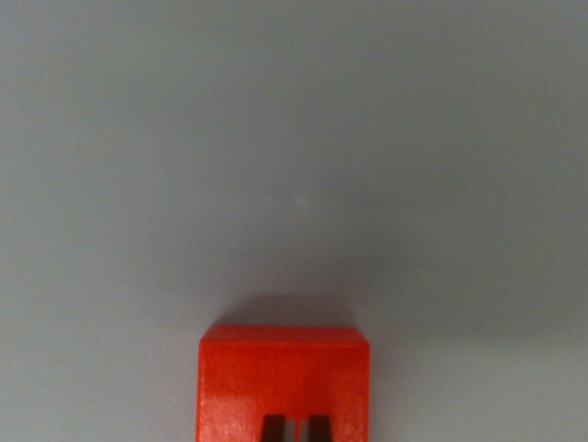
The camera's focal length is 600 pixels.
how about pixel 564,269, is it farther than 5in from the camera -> Yes.
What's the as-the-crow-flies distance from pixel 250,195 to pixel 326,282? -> Approximately 1.3in.
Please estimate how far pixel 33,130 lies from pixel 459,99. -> Approximately 4.7in.
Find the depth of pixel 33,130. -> Approximately 6.7in.
